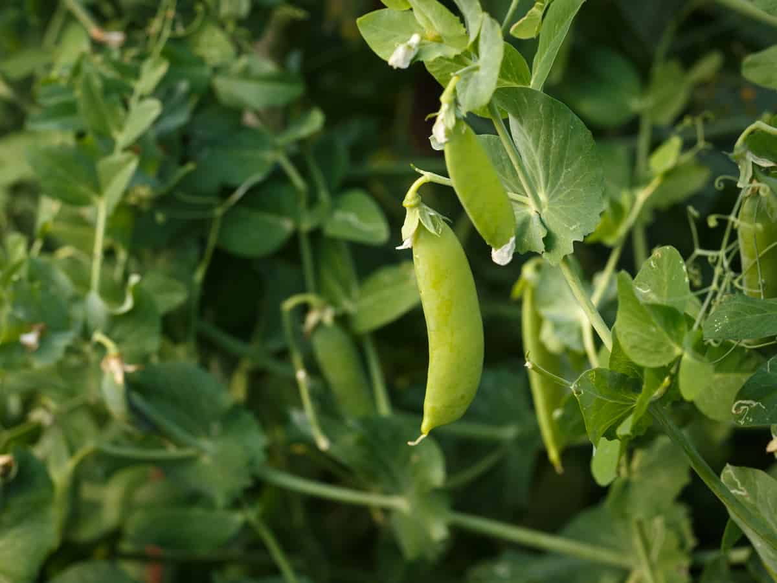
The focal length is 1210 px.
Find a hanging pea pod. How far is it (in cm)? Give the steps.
Pixel: (448, 324)
Edge pixels: (440, 220), (453, 420)
Size in pixels = √((453 − 440)² + (420 − 220)²) = 200 px
Physical size ≈ 6.4 cm
Depth = focal length × physical size / size in pixels = 1210 × 6.4 / 200 = 38.7 cm
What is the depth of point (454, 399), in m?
0.394
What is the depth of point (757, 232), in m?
0.410
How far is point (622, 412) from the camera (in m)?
0.392
